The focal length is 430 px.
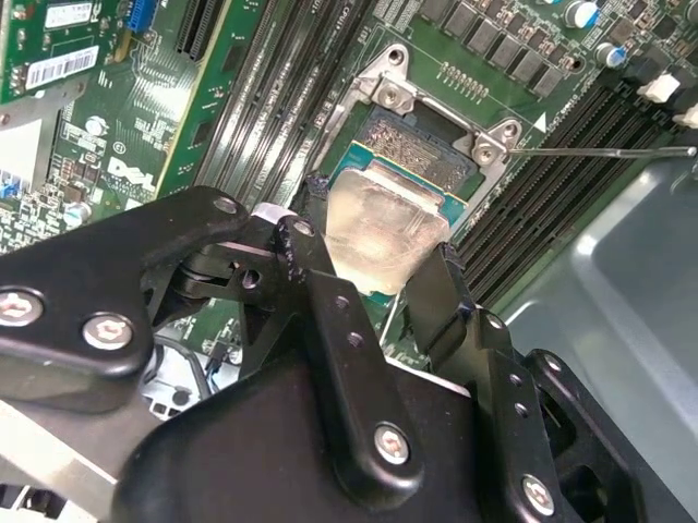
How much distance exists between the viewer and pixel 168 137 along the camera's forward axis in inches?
7.09

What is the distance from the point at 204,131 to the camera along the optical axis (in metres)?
0.163

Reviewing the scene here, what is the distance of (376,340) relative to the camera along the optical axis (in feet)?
0.271

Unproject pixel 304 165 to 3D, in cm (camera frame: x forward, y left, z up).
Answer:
(18.5, 1.8, 4.0)

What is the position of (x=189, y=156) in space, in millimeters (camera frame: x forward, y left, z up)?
(164, 60, 39)

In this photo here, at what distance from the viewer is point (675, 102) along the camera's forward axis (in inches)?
6.04

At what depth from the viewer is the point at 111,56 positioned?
0.480ft

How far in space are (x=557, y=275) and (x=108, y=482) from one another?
0.205 meters

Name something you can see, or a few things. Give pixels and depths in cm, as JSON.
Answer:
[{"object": "thin locking lever", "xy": [612, 153], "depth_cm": 13.1}]

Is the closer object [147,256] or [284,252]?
[147,256]

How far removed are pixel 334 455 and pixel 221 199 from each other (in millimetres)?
69

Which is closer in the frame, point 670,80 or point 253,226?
point 253,226

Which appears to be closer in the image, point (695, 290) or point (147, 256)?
point (147, 256)

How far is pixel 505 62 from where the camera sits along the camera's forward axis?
0.157 m

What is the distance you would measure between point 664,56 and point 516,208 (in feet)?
0.249

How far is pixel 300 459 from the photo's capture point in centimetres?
6.1

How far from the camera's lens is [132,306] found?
0.066 meters

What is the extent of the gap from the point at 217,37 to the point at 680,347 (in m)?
0.183
